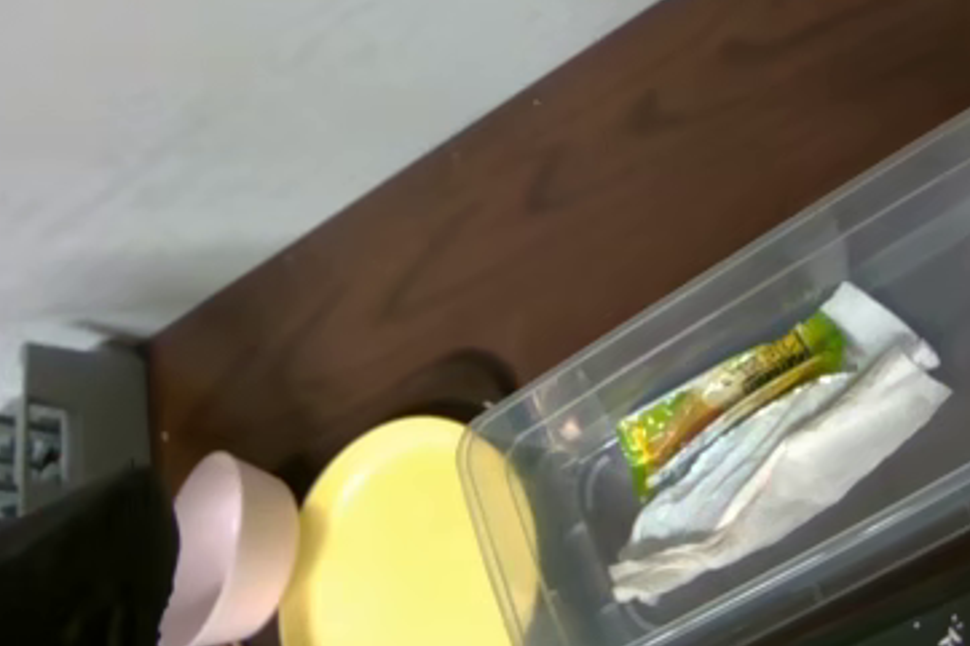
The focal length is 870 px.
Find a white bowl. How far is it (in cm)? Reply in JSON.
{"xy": [234, 507], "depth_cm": 52.6}
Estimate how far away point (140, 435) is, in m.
0.68
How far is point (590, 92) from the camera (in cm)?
61.5
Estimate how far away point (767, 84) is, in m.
0.55
